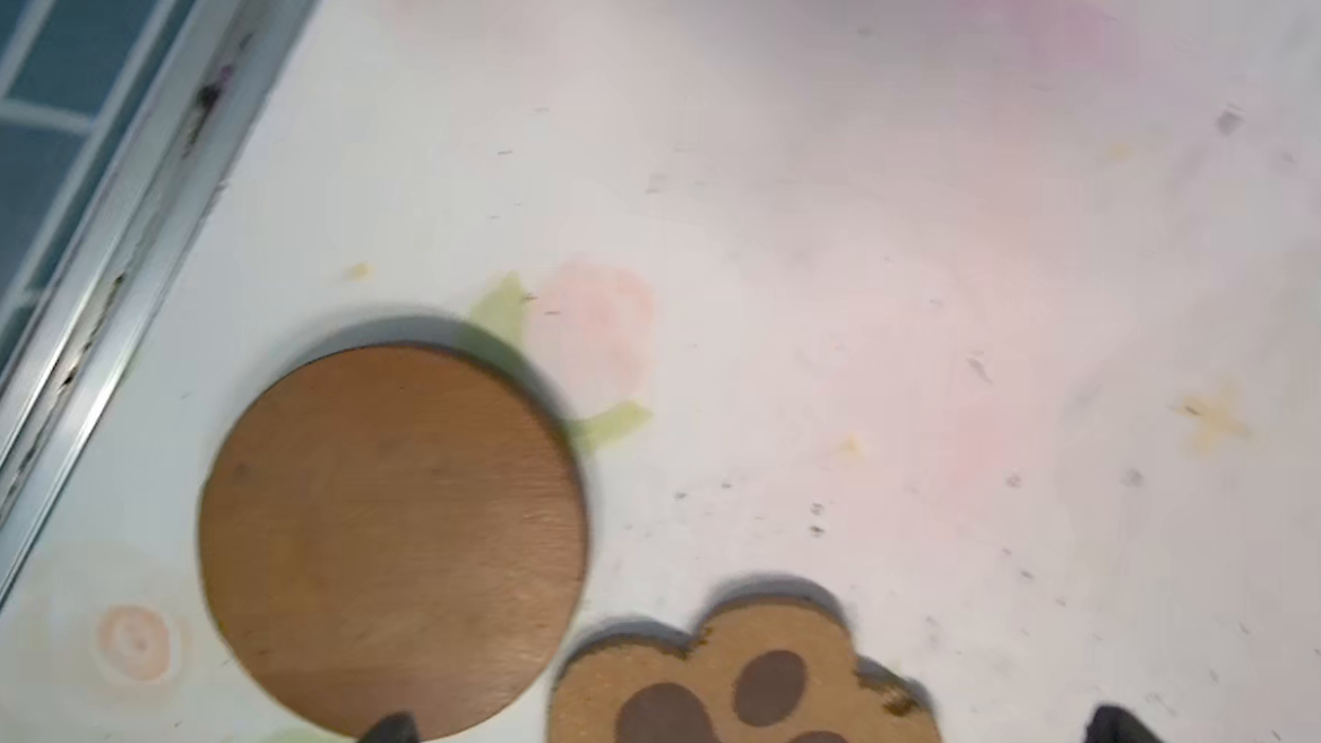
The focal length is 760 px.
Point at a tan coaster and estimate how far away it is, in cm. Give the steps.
Location: (395, 512)
Endpoints: (200, 529), (586, 552)
Size in pixels = √((586 - 200)² + (552 - 529)²) = 387 px
Physical size ≈ 11.1 cm
Distance = focal length × physical size / size in pixels = 760 × 11.1 / 387 = 21.8 cm
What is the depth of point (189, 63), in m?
0.24
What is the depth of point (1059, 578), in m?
0.24
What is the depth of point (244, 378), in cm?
22.8
